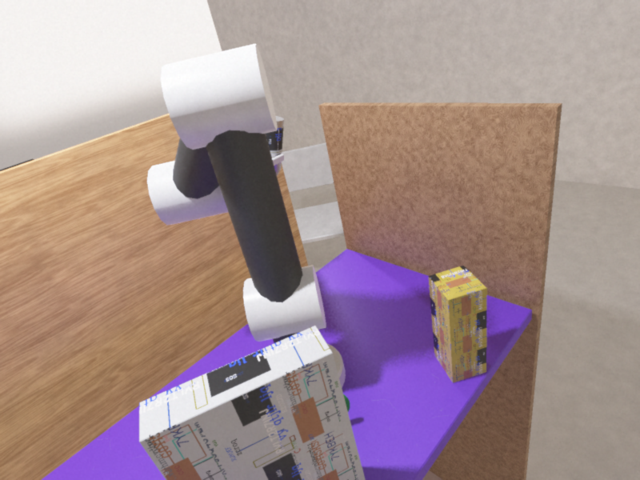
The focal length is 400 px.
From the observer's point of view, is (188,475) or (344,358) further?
(344,358)

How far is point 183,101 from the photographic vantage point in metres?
0.479

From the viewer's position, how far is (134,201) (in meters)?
0.935

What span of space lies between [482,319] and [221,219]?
28.54 inches

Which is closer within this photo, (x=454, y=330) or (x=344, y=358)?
(x=454, y=330)

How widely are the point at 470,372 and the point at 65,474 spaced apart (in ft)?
2.425

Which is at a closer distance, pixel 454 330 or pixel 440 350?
pixel 454 330

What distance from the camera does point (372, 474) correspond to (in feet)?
1.996

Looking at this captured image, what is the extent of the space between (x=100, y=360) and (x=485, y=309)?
0.868 metres

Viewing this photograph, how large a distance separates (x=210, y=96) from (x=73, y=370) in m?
0.780

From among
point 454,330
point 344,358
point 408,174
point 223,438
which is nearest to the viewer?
point 223,438

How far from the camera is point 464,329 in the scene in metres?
0.659

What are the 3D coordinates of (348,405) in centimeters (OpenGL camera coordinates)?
(4.7, -27.2, -66.4)

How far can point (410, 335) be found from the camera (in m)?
0.834

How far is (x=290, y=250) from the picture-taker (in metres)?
0.617

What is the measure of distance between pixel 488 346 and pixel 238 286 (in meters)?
0.715

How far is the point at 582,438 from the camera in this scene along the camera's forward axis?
1499 mm

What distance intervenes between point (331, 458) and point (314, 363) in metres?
0.164

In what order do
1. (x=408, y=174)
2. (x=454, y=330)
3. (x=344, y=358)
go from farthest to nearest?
1. (x=408, y=174)
2. (x=344, y=358)
3. (x=454, y=330)

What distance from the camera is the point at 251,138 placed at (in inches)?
20.67

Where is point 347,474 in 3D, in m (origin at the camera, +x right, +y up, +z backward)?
(0.037, -0.312, -0.538)

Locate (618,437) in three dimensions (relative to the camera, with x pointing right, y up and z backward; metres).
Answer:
(1.089, -0.721, -1.476)

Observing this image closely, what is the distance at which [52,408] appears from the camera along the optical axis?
91.2 cm
